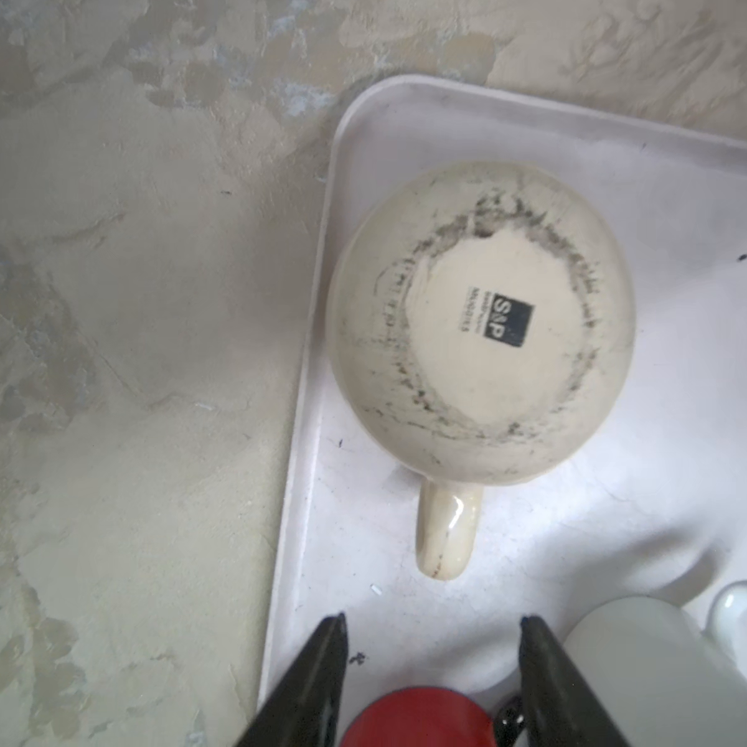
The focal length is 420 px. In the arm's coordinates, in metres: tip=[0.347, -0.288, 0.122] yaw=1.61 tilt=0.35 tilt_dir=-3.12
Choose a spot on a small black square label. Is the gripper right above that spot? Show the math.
Small black square label: at (511, 321)
Spot straight below the gripper: (428, 508)
Gap right in the picture ≈ 0.020 m
Gap up in the picture ≈ 0.058 m
Picture right, in the arm's axes = (cos(yaw), sin(yaw)) = (cos(1.61), sin(1.61)) = (-0.039, 0.999)
Picture up, in the arm's axes = (-sin(yaw), cos(yaw)) = (-0.999, -0.039)
Move = gap right · picture right + gap up · picture up = 0.020 · (-0.039, 0.999) + 0.058 · (-0.999, -0.039) = (-0.059, 0.018) m
Goal = tip + move = (0.347, -0.288) + (-0.059, 0.018) = (0.288, -0.270) m
Distance to move = √((-0.059)² + 0.018²) = 0.062 m
Lined up (within 0.02 m)? 0.062 ≥ 0.02, so no
